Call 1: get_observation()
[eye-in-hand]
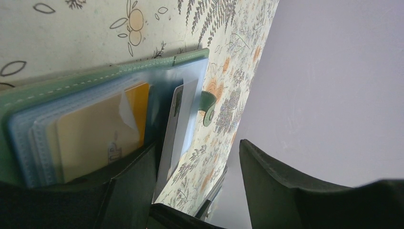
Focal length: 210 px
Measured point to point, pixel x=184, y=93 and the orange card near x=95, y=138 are 7.8 cm apart.
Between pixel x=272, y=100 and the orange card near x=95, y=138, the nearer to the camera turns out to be the orange card near x=95, y=138.
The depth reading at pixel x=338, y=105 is 56.3 cm.
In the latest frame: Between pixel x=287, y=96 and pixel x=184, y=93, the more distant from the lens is pixel x=287, y=96.
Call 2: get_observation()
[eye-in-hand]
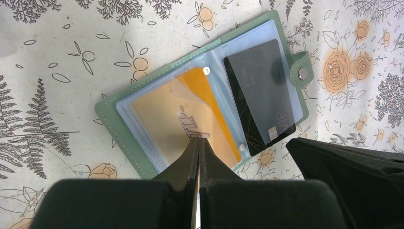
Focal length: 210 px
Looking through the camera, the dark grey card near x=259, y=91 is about 16.7 cm away.
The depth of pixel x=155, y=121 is 13.8 cm.
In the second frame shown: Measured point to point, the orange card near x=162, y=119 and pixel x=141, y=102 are 1.8 cm apart.
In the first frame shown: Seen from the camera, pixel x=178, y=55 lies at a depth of 12.8 cm.
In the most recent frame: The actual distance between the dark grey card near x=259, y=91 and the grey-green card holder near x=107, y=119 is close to 11.6 cm.
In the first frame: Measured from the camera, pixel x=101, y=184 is 6.9 cm away.
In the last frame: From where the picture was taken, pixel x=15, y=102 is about 11.6 cm away.
